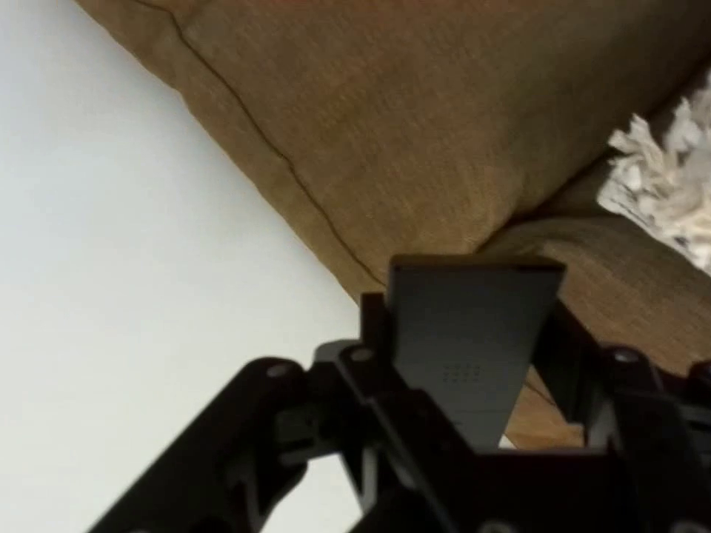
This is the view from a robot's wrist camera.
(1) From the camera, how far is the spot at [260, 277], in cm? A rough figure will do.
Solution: 51 cm.
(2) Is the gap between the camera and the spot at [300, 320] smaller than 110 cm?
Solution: Yep.
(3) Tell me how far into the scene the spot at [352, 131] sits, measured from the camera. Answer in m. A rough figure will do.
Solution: 0.40 m.
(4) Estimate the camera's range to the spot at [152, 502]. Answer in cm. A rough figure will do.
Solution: 8 cm.
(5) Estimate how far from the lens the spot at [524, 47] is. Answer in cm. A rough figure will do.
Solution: 37 cm.
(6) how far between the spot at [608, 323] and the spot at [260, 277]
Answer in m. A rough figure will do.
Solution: 0.30 m.
